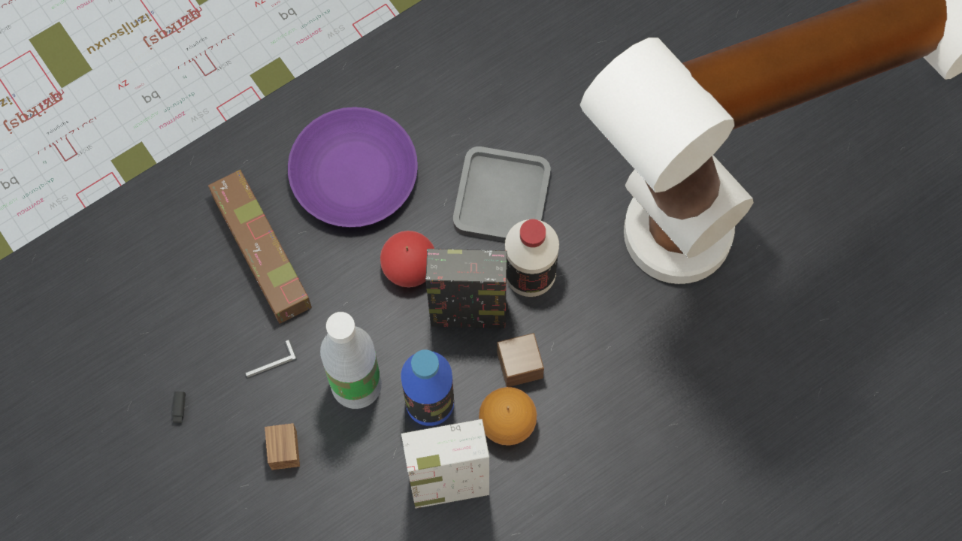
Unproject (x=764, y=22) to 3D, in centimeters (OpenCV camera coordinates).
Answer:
(36.3, -31.7, 219.9)

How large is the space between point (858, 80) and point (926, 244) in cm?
42.4

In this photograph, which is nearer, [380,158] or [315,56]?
[380,158]

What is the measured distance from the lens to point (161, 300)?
6.819 feet

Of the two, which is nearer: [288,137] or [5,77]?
[288,137]

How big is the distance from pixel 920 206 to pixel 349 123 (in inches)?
28.00

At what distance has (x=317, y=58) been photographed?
2.88 metres

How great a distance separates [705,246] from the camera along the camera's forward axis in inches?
78.41

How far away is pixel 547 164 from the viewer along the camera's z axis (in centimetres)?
211.8

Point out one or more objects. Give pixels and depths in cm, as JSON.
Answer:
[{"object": "tray", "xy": [499, 191], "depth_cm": 212.0}, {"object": "bowl", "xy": [352, 167], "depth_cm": 213.1}]

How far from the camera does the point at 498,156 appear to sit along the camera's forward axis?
6.979ft

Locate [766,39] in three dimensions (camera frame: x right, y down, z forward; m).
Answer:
(0.280, -0.226, 1.682)

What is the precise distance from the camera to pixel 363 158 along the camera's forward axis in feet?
7.00

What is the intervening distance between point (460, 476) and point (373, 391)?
0.597ft

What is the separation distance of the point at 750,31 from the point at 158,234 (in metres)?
0.79

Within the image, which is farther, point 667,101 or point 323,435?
point 323,435

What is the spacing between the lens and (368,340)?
1905mm

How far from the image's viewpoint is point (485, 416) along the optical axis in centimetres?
197.5
